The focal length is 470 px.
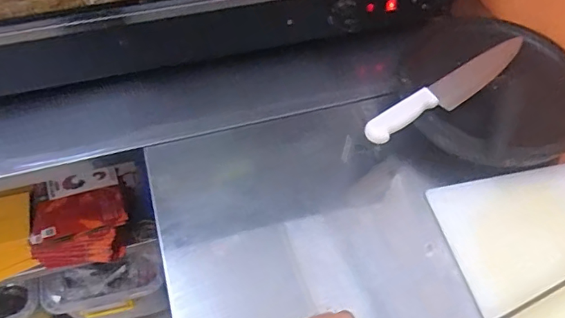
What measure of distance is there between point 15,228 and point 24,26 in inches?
18.74

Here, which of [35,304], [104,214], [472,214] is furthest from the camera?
[35,304]

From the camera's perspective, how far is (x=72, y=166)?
70.4 cm

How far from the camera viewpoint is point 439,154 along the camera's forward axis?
2.193ft

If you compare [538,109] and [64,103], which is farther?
[64,103]

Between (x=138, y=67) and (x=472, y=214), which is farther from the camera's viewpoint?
(x=138, y=67)

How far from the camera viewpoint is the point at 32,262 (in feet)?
3.099

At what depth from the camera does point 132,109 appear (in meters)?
0.833

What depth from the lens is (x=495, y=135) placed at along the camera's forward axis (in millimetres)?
652

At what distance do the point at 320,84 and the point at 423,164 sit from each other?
282 millimetres

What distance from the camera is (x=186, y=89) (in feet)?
2.733

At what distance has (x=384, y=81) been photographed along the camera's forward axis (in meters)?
0.884

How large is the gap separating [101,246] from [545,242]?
30.74 inches

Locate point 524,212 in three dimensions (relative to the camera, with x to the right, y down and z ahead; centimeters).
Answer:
(32.6, 7.2, 63.5)

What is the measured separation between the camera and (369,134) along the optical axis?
626 millimetres

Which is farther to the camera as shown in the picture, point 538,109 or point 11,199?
point 11,199

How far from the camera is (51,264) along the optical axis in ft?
3.113

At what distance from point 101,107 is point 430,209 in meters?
0.565

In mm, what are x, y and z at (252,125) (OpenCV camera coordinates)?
(-47, -53, 739)

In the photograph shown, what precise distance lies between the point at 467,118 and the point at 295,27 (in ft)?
1.028

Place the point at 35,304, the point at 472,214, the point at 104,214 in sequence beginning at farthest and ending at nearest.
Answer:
the point at 35,304 → the point at 104,214 → the point at 472,214

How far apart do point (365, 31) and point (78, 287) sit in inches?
32.58

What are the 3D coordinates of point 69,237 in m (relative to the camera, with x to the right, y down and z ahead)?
(-0.419, 0.155, 0.926)
